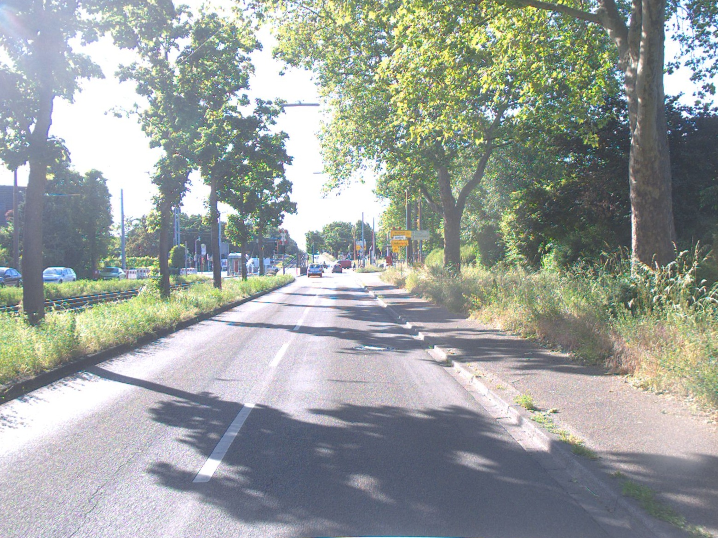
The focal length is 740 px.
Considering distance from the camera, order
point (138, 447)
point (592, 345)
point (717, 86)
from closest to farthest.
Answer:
point (138, 447) → point (592, 345) → point (717, 86)

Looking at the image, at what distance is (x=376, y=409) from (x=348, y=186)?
91.9 ft

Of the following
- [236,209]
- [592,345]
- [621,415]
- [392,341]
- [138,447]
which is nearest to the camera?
[138,447]

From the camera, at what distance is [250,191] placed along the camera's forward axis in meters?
41.7

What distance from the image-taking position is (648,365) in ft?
24.7

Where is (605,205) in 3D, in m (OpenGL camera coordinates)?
(8.62, 2.13, -25.97)

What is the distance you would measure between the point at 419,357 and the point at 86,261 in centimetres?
6791

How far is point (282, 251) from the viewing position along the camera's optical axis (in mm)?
66150

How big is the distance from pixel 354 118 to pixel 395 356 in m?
22.0

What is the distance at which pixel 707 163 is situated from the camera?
23487 millimetres

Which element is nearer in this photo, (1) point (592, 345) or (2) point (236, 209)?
(1) point (592, 345)

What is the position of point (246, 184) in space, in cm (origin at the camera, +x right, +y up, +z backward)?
(-632, 454, -4157)

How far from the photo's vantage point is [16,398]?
844cm

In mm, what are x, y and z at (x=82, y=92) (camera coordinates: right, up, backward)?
(-5558, 3381, -14918)

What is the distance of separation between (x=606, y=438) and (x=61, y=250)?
217 feet

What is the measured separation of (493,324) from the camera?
1665 cm

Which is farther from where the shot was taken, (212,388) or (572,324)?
(572,324)

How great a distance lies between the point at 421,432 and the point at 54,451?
3.12 metres

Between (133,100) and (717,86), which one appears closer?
(717,86)

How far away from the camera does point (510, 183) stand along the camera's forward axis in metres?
46.0

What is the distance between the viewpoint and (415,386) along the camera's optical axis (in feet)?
30.3

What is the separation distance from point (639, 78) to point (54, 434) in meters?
9.03

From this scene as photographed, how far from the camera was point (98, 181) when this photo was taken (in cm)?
7481
